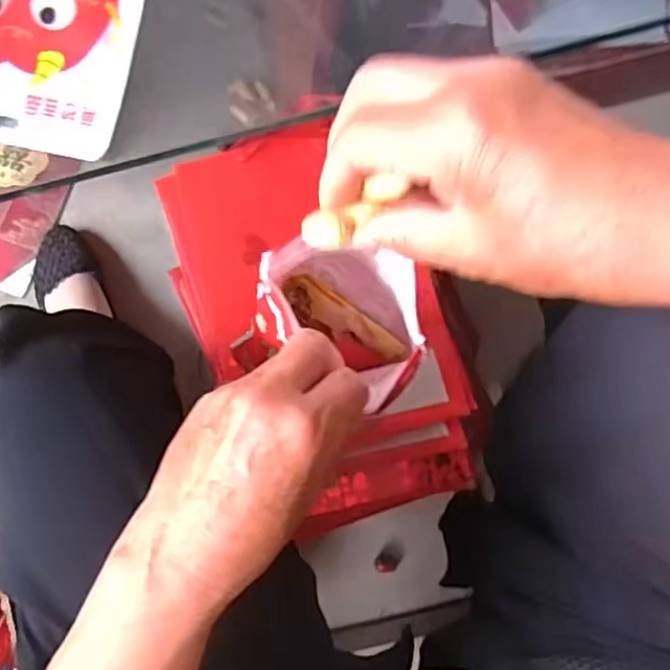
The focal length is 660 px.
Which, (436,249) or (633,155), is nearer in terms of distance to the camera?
(633,155)

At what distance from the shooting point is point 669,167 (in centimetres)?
21.9

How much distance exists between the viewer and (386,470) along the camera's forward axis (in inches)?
22.25

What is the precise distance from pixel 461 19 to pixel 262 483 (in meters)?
0.65

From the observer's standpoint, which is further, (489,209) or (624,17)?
(624,17)

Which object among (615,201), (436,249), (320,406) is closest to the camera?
(615,201)

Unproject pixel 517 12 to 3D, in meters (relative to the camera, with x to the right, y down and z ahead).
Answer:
(0.179, -0.329, 0.738)

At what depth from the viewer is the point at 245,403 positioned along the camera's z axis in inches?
11.16

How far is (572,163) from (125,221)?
27.16 inches

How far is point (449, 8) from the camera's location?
75.8cm

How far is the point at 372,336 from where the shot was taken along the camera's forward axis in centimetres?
45.7

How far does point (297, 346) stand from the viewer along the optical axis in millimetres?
312

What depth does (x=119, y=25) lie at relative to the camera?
328 mm

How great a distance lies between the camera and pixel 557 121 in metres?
0.22

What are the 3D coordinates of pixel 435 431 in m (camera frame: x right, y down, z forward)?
(0.079, 0.082, 0.569)

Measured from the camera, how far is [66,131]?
1.046 feet

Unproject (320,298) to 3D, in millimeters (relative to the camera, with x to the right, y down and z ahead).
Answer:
(-14, -25, 473)

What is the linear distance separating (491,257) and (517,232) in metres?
0.01

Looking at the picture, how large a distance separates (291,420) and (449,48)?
0.63 metres

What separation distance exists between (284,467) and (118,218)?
2.045ft

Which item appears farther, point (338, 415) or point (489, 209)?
point (338, 415)

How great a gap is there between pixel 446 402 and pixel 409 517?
252mm

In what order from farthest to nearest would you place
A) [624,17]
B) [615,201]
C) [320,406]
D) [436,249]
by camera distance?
1. [624,17]
2. [320,406]
3. [436,249]
4. [615,201]
